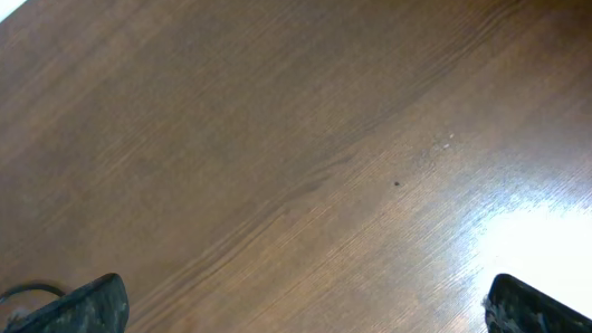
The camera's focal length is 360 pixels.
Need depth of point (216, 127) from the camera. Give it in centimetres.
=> Roughly 44.4 cm
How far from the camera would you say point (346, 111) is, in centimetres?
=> Roughly 43.6 cm
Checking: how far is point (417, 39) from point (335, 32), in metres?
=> Roughly 0.099 m
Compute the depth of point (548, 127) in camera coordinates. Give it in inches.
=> Roughly 16.5 in
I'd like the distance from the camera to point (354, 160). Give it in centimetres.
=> Roughly 43.1 cm
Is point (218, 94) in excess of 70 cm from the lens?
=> No
